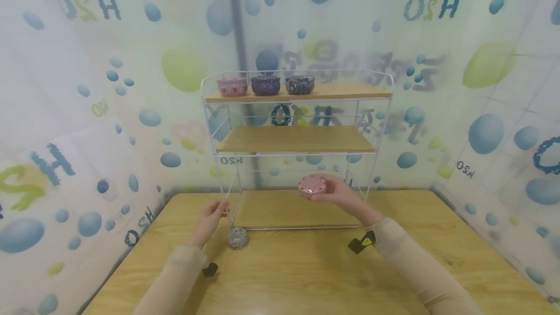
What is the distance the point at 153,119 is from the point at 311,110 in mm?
501

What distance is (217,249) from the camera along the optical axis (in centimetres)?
57.8

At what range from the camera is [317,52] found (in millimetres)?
593

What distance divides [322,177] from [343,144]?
4.59 inches

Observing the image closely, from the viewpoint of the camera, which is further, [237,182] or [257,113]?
[237,182]

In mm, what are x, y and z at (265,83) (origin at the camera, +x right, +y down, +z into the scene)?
(-38, -162, 412)

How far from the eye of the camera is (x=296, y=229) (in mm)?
626

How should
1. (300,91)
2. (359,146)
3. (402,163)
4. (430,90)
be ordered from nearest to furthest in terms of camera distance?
(300,91) → (359,146) → (430,90) → (402,163)

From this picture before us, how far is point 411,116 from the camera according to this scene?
0.667 meters

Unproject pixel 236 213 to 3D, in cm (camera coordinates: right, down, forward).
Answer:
(-15.6, 20.7, 67.9)

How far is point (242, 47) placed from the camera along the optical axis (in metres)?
0.563

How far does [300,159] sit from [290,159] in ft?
0.124

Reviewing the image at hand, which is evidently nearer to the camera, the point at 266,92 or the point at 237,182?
the point at 266,92

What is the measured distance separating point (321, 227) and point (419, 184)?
1.443ft

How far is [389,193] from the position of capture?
79.0 centimetres

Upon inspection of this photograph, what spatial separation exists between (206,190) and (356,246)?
0.586 meters

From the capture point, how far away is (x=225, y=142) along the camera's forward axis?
1.758ft

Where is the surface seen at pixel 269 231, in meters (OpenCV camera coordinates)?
(-0.045, 0.249, 0.628)

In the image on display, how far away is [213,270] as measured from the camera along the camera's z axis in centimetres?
49.5

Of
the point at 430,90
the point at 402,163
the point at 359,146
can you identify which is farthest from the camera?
the point at 402,163

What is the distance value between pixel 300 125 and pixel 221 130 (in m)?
0.253

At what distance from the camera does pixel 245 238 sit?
0.576 meters

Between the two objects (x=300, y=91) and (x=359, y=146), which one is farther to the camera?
(x=359, y=146)
